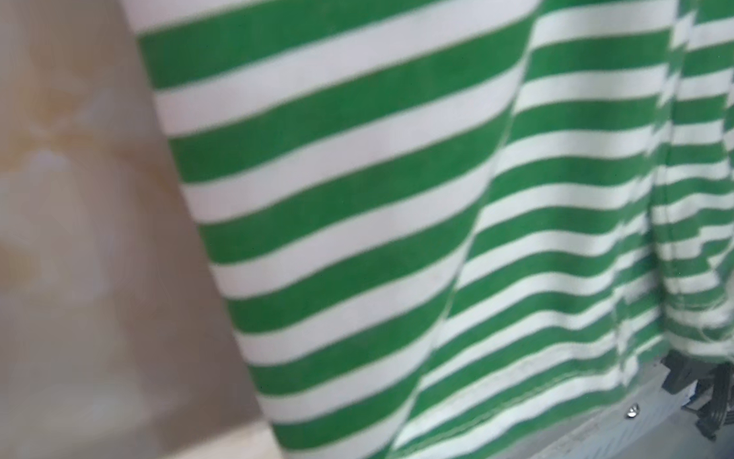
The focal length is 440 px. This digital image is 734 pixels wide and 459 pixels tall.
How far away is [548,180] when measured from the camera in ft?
0.275

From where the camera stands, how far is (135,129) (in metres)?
0.063

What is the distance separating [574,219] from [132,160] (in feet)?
0.255

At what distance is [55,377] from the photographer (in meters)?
0.072

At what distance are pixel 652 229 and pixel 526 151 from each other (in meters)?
0.050

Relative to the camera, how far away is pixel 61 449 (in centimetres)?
7.8

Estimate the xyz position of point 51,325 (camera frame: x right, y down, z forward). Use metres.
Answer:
(-0.051, 0.015, 0.068)

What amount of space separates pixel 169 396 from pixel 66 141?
0.167ft

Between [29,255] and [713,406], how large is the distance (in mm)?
328

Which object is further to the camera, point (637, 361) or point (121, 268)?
point (637, 361)

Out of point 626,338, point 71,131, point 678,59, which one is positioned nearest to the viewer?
point 71,131

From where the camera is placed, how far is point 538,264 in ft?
0.302

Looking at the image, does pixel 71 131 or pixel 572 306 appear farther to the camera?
pixel 572 306

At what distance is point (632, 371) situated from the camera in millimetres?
117

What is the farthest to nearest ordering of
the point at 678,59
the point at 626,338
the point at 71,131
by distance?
the point at 626,338, the point at 678,59, the point at 71,131

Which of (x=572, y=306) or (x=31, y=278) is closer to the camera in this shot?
(x=31, y=278)

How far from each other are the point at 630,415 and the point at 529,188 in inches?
8.67

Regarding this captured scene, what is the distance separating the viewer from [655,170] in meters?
0.098

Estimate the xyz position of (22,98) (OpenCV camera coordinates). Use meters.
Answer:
(-0.044, -0.016, 0.054)

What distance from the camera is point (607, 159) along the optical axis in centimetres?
8.0

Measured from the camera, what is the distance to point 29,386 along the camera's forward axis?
0.229 feet

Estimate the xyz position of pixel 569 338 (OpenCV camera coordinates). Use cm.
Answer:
(4.5, 2.3, 10.2)
